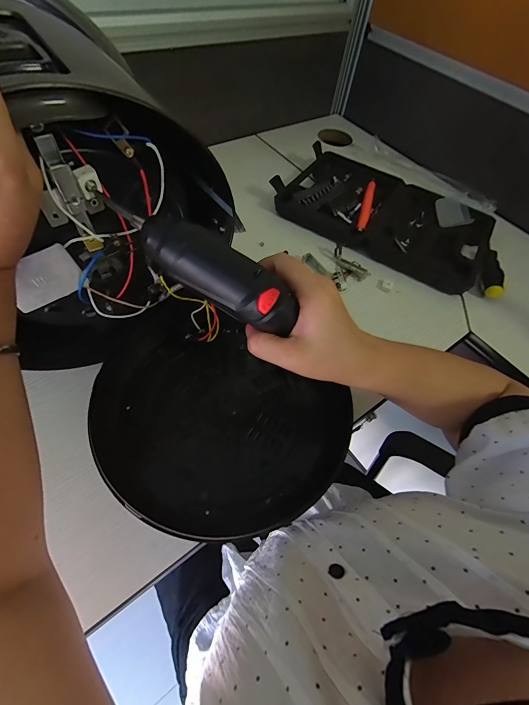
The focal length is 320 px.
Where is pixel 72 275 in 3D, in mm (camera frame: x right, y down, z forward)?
(-166, -66, 273)

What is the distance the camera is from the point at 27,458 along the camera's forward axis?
0.201 metres

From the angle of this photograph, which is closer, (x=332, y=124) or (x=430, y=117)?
(x=430, y=117)

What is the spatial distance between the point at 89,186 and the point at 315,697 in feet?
1.085

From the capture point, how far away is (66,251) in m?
0.259

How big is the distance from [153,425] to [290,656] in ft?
0.726

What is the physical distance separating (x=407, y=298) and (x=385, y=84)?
521 mm

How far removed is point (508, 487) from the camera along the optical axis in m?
0.238

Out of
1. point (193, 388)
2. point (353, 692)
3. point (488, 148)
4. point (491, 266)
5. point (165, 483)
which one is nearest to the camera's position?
point (353, 692)

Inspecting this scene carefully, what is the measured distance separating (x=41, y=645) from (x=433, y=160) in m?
0.892

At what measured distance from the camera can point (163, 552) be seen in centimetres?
28.1

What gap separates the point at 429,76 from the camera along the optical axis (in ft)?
1.913

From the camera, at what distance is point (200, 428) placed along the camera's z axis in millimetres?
339

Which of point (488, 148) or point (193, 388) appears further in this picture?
point (488, 148)

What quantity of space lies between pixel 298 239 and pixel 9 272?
0.411 metres

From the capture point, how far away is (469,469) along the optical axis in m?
0.277

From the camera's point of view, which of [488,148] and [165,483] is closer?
[165,483]

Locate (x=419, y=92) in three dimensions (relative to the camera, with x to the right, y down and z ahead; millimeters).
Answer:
(301, -505, 613)

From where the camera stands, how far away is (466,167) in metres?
0.622

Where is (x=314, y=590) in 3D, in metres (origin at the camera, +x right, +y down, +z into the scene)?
(0.034, 0.164, 0.218)

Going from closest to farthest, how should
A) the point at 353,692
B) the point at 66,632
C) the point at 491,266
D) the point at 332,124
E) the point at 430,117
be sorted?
the point at 353,692 < the point at 66,632 < the point at 491,266 < the point at 430,117 < the point at 332,124

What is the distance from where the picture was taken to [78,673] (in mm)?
165

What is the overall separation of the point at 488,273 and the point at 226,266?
0.463 m
